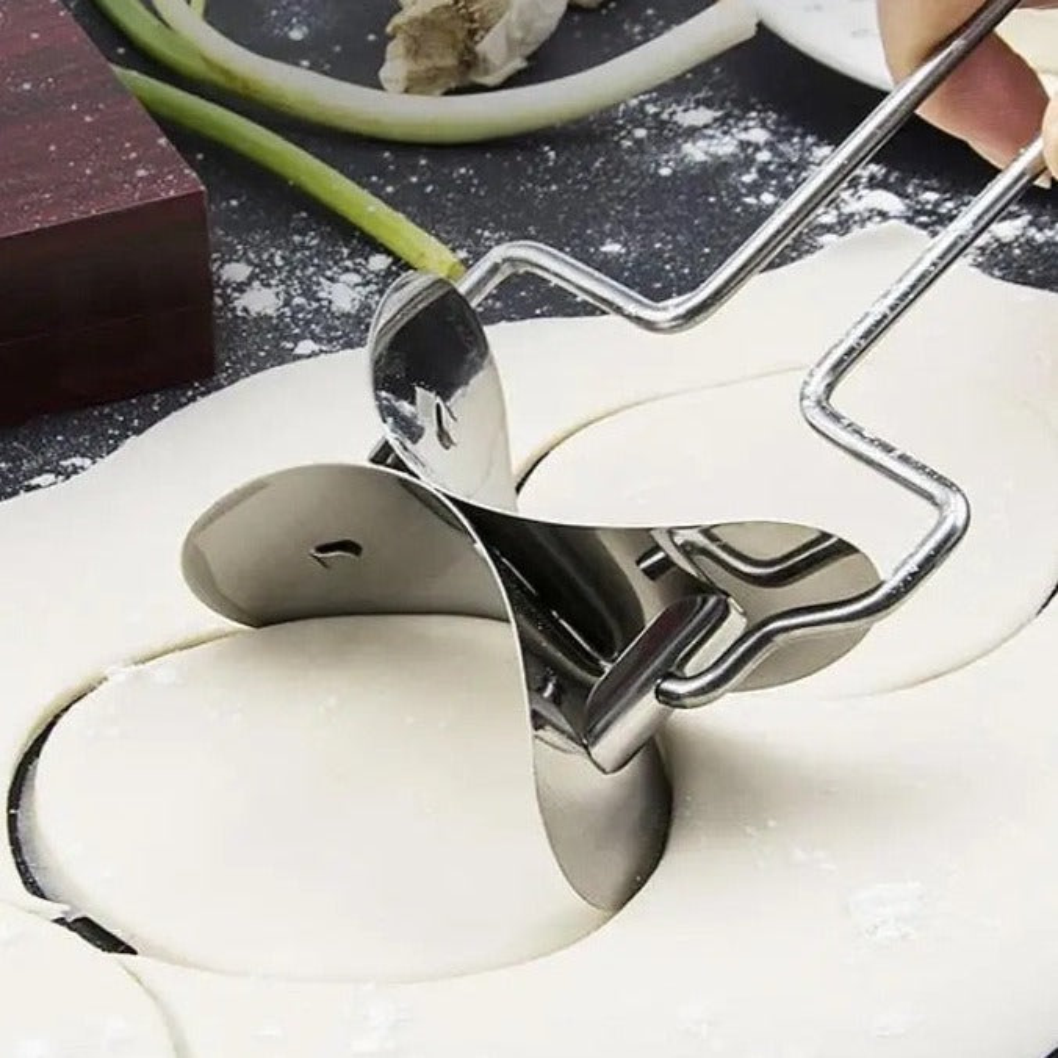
(1) Could you check which is nearer to the camera, the green onion near x=296, y=171 or the circular dough cutout near x=309, y=805?
Solution: The circular dough cutout
